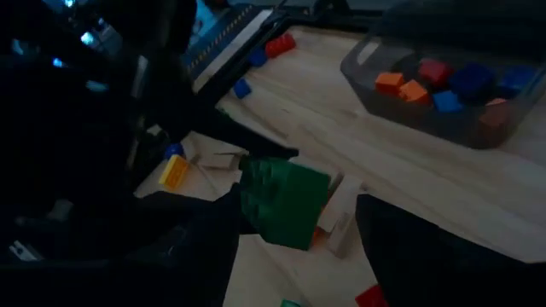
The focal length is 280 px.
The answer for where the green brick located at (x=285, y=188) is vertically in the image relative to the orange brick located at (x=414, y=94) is down.
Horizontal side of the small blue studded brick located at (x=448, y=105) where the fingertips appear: left
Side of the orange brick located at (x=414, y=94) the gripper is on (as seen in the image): left
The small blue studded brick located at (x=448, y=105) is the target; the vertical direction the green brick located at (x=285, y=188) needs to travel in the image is up.
